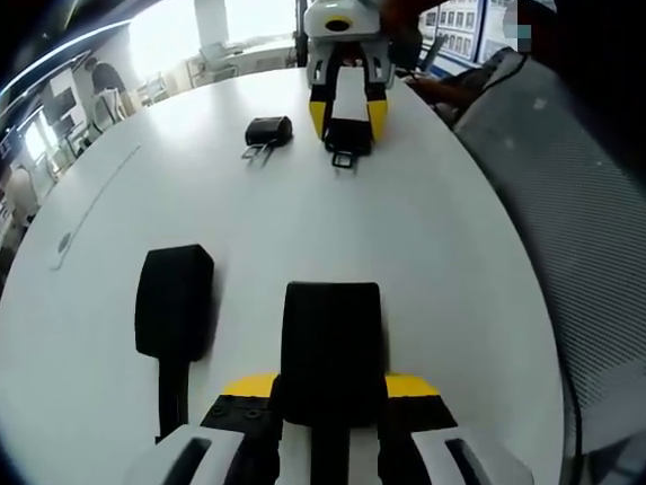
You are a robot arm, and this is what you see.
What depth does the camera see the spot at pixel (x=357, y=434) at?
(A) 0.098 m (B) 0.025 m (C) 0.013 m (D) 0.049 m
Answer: A
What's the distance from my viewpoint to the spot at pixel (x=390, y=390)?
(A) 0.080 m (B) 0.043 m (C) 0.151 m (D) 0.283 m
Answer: A
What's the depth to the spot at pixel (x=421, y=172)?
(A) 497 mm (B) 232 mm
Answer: B
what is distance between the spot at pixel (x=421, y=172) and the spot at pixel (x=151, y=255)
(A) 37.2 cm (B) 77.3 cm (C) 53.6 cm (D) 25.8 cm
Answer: D
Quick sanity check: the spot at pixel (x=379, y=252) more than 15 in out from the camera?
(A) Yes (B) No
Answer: B
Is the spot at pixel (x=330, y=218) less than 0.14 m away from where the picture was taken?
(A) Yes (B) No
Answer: B
